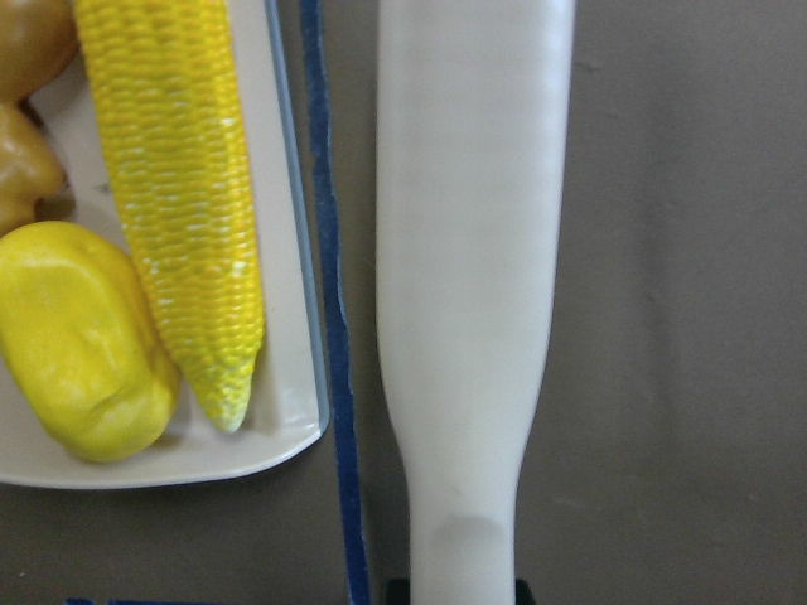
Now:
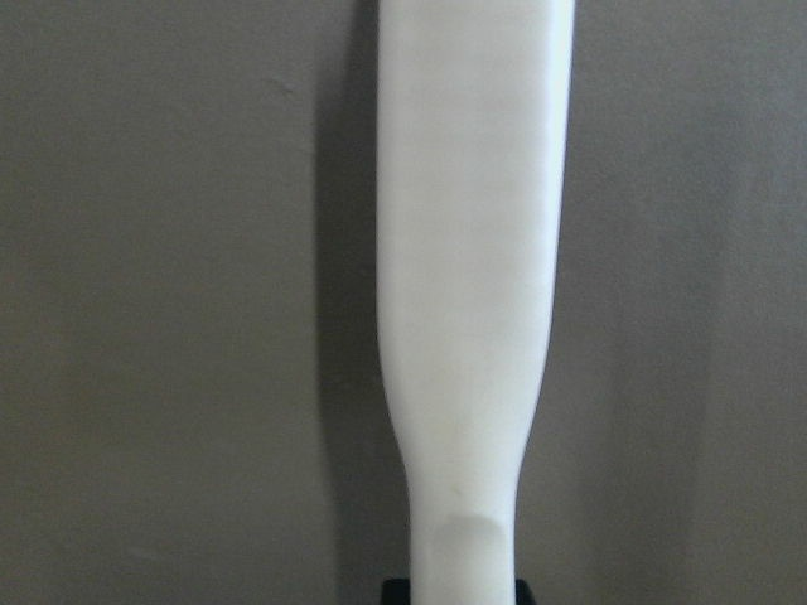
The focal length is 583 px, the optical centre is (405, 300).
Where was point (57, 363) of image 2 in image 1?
hidden
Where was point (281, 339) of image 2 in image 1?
[609, 270]
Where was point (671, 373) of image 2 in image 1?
out of view
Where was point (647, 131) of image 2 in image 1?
out of view
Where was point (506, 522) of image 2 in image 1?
moved
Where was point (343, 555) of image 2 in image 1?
[674, 442]
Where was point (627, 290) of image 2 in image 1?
out of view
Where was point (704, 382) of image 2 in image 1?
out of view
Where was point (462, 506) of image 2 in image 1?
moved
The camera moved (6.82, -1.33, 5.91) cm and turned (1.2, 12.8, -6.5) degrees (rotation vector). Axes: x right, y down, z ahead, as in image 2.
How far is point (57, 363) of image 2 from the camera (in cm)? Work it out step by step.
Match in image 1: hidden, so can't triangulate
Depth ~ 18.5 cm
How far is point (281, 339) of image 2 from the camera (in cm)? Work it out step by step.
Match in image 1: (609, 270)
Lens distortion: small
Without the rotation = (609, 270) rotated by (-1.2, -12.8, 6.5) degrees = (473, 298)
Shift in x = 473 - 281 = 192 px
Pixels from centre = 473 - 405 = 68 px
Depth = (focal length * move right - pixels from centre * move ahead) / shift = (583 * 6.82 - 68 * 5.91) / 192 = (3976.06 - 401.88) / 192 = 3574.18 / 192 = 18.6 cm
